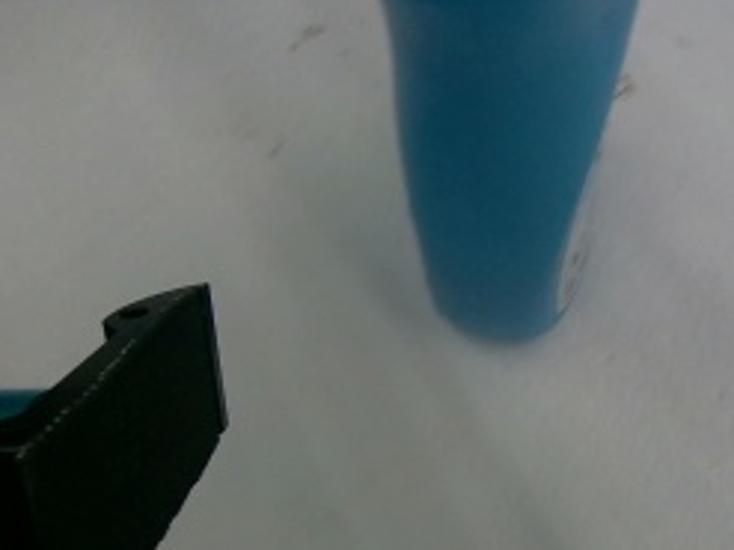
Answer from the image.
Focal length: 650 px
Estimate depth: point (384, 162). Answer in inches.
Its depth is about 9.5 in.
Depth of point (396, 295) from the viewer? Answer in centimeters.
About 21.8 cm.
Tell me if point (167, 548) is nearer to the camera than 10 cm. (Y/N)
N
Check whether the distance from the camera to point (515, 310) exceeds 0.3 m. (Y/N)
N
